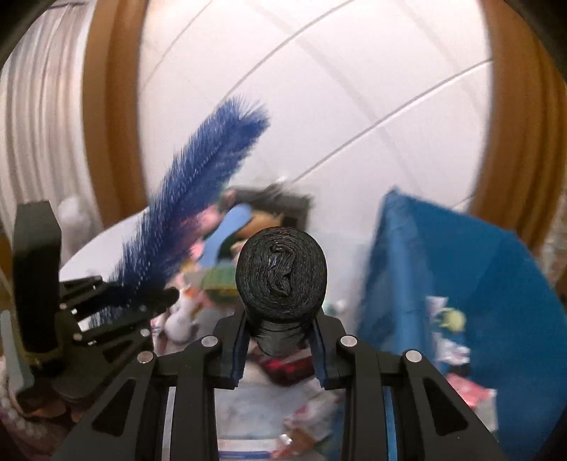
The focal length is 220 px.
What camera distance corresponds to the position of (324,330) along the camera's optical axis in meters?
0.088

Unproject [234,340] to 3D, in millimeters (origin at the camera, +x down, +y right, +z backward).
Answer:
(42, -20, -81)

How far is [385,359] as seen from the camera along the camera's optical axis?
70 millimetres

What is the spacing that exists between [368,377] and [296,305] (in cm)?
3.7

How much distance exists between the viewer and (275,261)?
75mm

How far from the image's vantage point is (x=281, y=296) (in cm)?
7.1

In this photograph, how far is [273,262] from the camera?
0.075 m

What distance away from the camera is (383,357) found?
0.071 meters

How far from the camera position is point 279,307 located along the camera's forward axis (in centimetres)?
7.0

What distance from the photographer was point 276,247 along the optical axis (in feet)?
0.253

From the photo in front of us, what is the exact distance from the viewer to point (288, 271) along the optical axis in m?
0.074

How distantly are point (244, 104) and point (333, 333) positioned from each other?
661mm

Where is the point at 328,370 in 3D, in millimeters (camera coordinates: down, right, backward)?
(48, 17, -68)

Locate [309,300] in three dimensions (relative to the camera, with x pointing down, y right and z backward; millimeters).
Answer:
(21, 9, -71)
